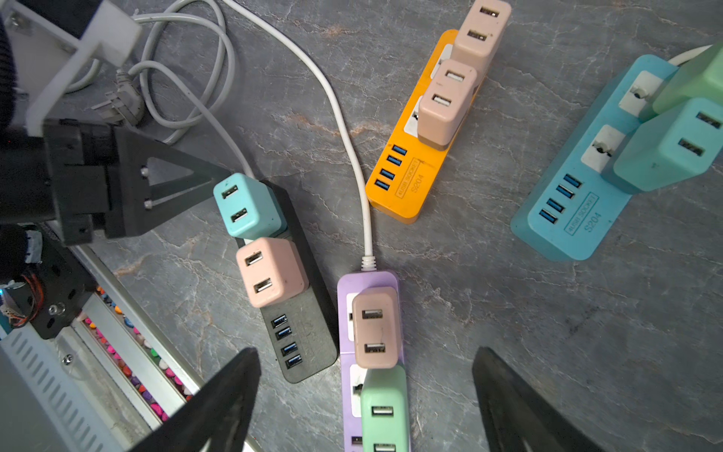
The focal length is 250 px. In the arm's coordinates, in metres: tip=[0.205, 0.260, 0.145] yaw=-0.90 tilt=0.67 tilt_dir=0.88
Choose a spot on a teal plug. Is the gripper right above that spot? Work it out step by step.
Teal plug: at (385, 405)
Spot straight below the gripper: (377, 327)
Gap right in the image ~ 0.004 m
Gap up in the image ~ -0.040 m
Image right, in the arm's axes = (cos(yaw), sin(yaw)) = (cos(-0.90), sin(-0.90)) = (0.622, -0.783)
Image up, in the arm's axes = (-sin(yaw), cos(yaw)) = (0.783, 0.622)
Move = gap right * image right + gap up * image up = 0.004 * (0.622, -0.783) + (-0.040) * (0.783, 0.622) = (-0.029, -0.028) m
New position = tip + move = (0.205, 0.260) + (-0.029, -0.028) = (0.176, 0.232) m
Length of the move = sqrt((-0.029)**2 + (-0.028)**2) = 0.040 m
Lined up (within 0.02 m)? 0.040 >= 0.02, so no
